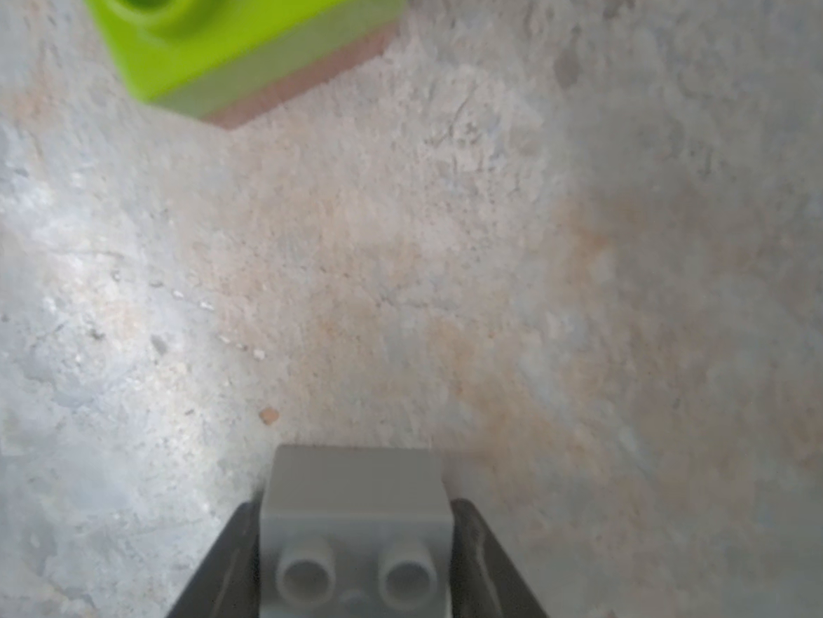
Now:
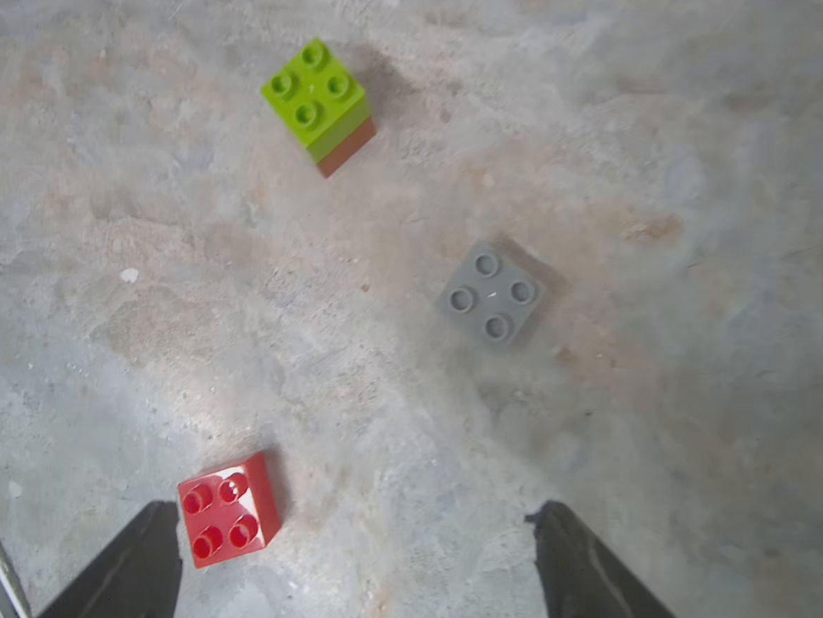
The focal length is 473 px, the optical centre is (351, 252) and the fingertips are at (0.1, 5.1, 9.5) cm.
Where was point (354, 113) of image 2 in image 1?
[357, 11]
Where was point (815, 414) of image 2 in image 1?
out of view
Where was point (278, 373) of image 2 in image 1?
[42, 535]
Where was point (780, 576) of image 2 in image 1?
out of view
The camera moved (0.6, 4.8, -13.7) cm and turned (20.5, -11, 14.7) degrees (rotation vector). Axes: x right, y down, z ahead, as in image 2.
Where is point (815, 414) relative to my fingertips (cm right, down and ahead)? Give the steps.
In image 1: out of view, so can't triangulate
Estimated depth ~ 17.9 cm
Right of the camera ~ 17.7 cm
Down from the camera ~ 5.7 cm
Offset = (right, down, depth) - fingertips = (17.7, 5.7, 17.9) - (0.1, 5.1, 9.5) = (17.6, 0.6, 8.4) cm
Between the fingers? no
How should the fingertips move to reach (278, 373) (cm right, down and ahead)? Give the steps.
In image 1: (42, 535)
Lens distortion: small
Corrected for the turn = (42, 535) rotated by (-20.5, 11, -14.7) degrees = (193, 878)
Shift in y = 878 - 373 = 505 px
Pixels from centre = 878 - 252 = 626 px
Depth = (focal length * move down - pixels from centre * move ahead) / shift = (473 * 4.8 - 626 * (-13.7)) / 505 = (2270.4 - (-8576.2)) / 505 = 10846.6 / 505 = 21.5 cm
Right of the camera ~ -3.3 cm
Down from the camera ~ 5.1 cm
Offset = (right, down, depth) - fingertips = (-3.3, 5.1, 21.5) - (0.1, 5.1, 9.5) = (-3.4, 0.0, 12.0) cm
Between the fingers? no
